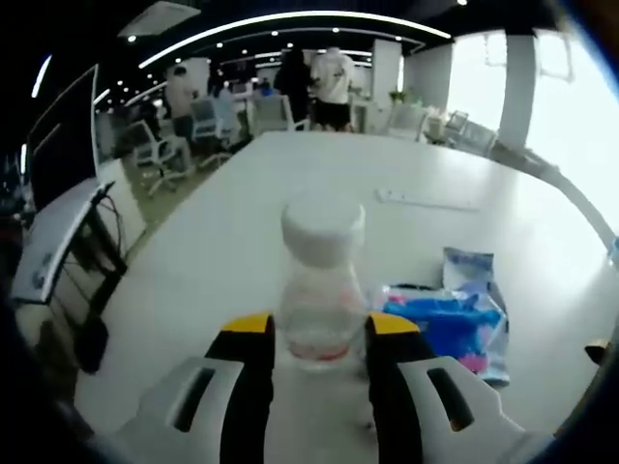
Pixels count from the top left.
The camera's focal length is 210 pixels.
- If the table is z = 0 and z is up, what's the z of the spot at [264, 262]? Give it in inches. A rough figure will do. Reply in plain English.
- Its height is 0 inches.
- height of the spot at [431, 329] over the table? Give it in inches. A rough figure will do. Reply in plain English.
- It's 2 inches up.
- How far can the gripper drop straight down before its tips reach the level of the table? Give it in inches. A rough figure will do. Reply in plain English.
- The drop is 4 inches.
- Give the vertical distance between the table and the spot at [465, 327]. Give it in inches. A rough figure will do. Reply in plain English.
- Its height is 2 inches.
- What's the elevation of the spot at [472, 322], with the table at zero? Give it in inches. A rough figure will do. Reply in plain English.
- Its height is 2 inches.
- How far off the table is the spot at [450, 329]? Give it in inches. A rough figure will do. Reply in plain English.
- Its height is 2 inches.
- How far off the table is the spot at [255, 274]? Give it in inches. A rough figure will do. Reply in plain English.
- It's 0 inches up.
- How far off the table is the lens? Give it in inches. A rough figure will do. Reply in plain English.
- The camera is at 8 inches.
